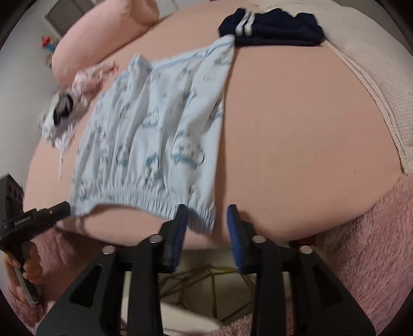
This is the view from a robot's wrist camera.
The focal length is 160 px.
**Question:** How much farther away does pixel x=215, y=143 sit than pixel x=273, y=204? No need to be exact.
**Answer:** 22 millimetres

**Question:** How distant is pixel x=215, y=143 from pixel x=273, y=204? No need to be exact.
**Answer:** 84 millimetres

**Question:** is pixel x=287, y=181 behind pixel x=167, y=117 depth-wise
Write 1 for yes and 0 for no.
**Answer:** 0

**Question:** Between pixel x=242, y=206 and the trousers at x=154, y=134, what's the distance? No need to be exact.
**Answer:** 125 millimetres

